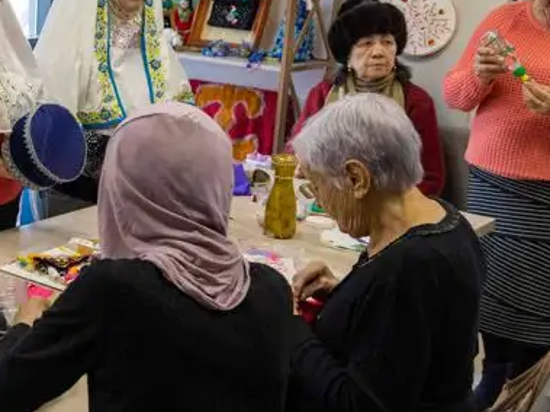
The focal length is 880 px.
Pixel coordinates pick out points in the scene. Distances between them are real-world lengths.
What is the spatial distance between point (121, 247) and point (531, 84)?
156 centimetres

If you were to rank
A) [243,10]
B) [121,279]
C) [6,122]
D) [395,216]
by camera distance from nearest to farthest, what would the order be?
[121,279], [395,216], [6,122], [243,10]

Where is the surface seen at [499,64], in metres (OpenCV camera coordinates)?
(0.62, -0.39, 2.53)

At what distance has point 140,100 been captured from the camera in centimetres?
260

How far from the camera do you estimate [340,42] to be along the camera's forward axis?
3.13 meters

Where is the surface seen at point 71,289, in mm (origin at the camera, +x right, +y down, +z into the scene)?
(-273, 113, 1169)

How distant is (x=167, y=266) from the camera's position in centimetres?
118

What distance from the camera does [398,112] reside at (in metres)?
1.64

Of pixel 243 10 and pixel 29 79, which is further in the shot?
pixel 243 10

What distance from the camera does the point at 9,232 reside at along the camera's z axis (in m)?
2.15

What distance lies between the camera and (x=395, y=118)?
1.62 meters

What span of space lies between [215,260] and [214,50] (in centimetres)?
271

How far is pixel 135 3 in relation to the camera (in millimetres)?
2552

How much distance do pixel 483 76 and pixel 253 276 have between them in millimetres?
1465

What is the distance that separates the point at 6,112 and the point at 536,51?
148 centimetres

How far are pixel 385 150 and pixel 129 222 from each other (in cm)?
56

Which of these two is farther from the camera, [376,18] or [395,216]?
[376,18]

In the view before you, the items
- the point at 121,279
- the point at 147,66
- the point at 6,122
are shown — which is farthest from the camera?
the point at 147,66

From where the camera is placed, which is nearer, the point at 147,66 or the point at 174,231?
the point at 174,231

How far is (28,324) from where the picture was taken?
1368 mm

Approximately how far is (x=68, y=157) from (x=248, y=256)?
1.61 feet

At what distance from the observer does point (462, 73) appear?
269 cm

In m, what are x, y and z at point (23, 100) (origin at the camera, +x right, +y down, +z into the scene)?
(-0.65, -0.27, 2.21)
